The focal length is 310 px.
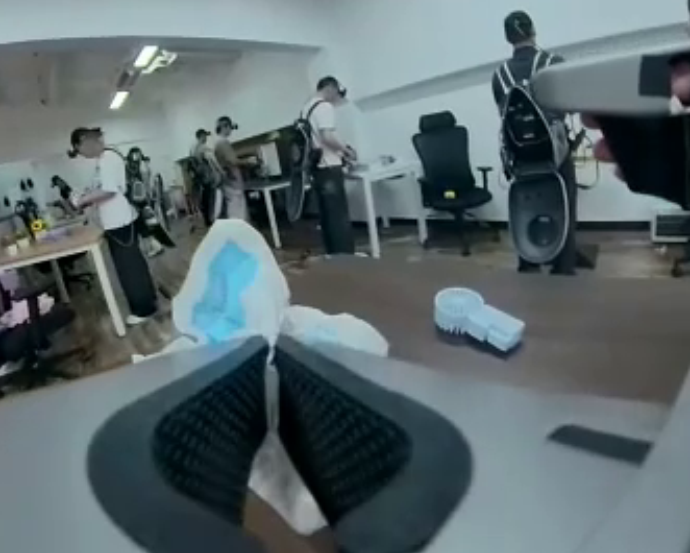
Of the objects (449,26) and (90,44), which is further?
(449,26)

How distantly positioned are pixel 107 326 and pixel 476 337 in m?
2.548

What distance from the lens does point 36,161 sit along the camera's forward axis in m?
3.009

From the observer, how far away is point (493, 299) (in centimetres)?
53.8

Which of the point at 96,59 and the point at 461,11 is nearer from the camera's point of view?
the point at 461,11

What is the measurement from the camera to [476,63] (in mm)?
2271

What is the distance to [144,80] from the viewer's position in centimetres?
368.1

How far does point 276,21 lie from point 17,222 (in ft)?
11.579

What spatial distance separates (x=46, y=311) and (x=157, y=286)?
59.91 inches

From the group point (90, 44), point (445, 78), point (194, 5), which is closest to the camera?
point (90, 44)

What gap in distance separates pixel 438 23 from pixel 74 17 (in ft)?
9.767

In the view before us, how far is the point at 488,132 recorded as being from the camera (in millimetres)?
2601

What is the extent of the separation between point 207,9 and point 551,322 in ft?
9.553

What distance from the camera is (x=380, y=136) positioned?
3.267 m

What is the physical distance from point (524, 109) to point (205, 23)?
93.71 inches

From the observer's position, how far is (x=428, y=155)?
9.097ft

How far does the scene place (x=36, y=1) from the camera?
33.12 inches

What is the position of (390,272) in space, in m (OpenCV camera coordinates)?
(0.101, -0.008, 0.714)

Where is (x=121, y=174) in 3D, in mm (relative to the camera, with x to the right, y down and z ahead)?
(-1603, -672, 1813)

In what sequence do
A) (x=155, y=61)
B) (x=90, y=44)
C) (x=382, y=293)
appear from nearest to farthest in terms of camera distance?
(x=382, y=293) < (x=90, y=44) < (x=155, y=61)

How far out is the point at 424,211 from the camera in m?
2.891

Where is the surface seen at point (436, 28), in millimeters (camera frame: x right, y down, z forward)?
(945, -2110, 2257)

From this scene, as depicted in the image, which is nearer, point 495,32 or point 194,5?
point 194,5
